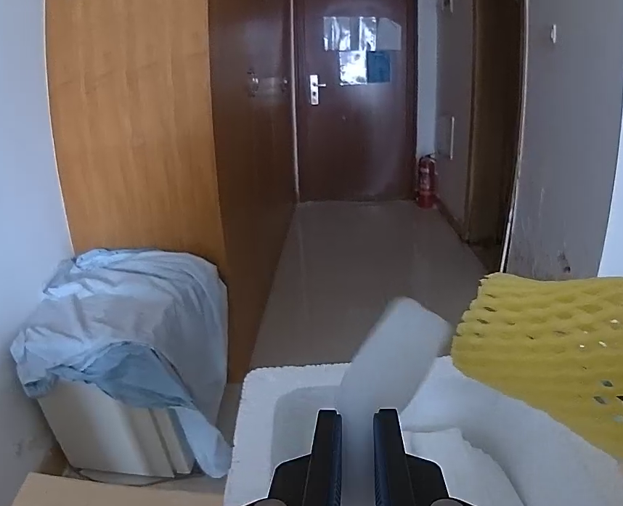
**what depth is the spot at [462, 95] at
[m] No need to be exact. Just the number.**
2.8

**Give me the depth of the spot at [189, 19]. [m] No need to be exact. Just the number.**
1.2

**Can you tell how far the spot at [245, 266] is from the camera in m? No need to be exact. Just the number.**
1.7

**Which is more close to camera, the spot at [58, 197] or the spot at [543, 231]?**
spot at [58, 197]

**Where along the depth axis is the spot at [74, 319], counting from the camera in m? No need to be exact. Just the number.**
1.1

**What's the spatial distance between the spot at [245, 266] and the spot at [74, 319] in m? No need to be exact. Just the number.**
0.8

